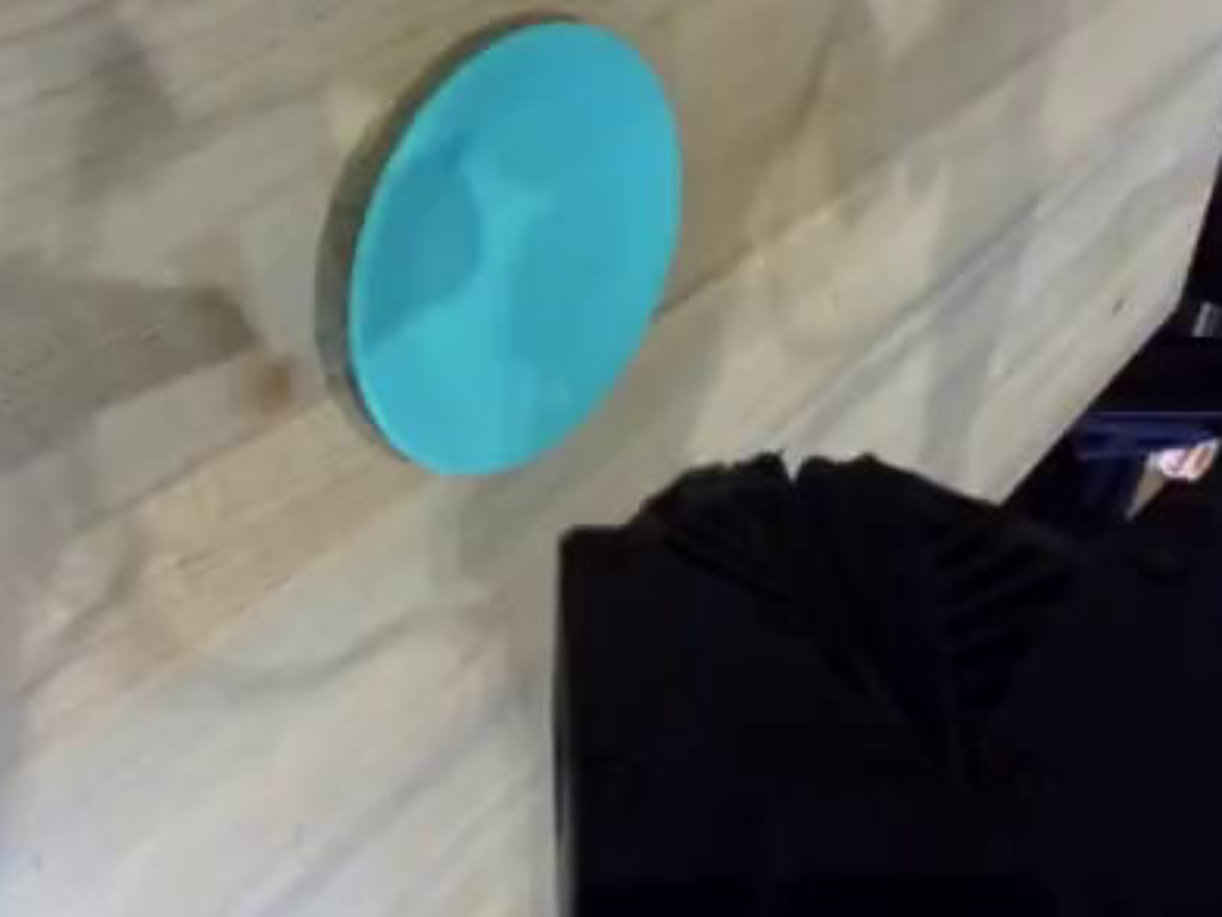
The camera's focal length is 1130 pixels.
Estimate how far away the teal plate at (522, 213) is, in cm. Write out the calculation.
True span ≈ 11.4 cm
Edge pixels: (444, 473), (584, 26)
Span in the image = √((584 − 444)² + (473 − 26)²) = 468 px
Depth = focal length × true span ÷ span in the image = 1130 × 11.4 ÷ 468 = 27.5 cm
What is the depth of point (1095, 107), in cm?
56.6
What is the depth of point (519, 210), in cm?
27.3
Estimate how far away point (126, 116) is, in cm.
19.9
